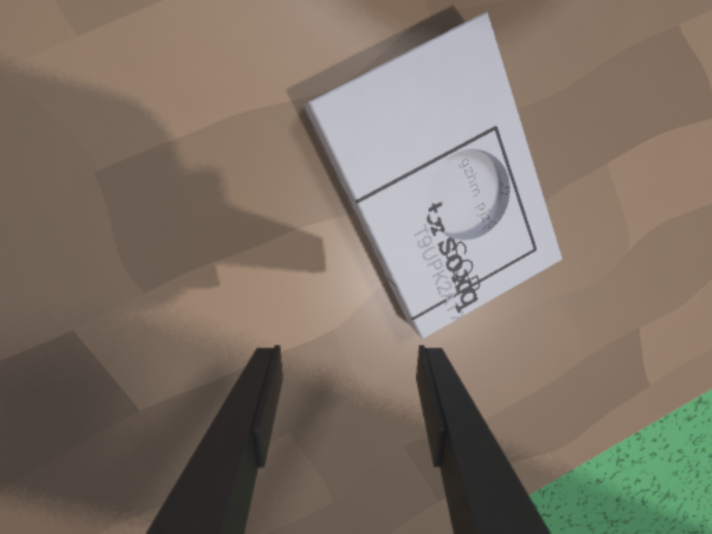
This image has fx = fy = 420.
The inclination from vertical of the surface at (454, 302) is 90°.
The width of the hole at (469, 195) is 3 centimetres.
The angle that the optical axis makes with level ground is 69°.
